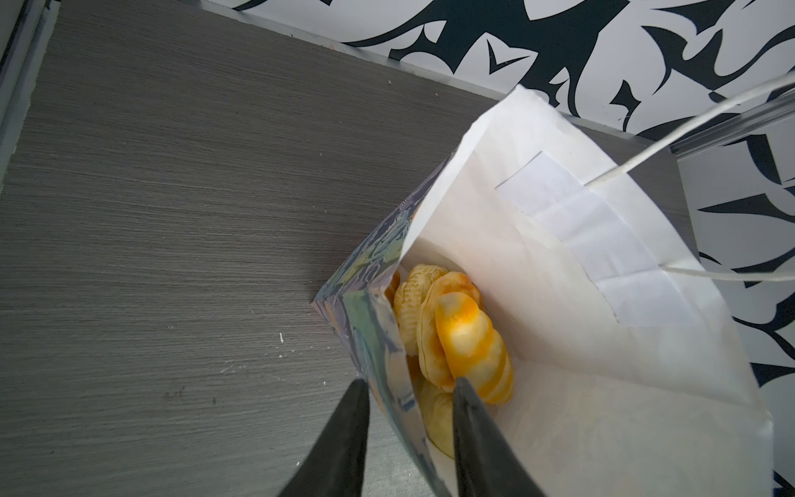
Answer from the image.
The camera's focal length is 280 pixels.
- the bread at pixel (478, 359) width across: 5 cm
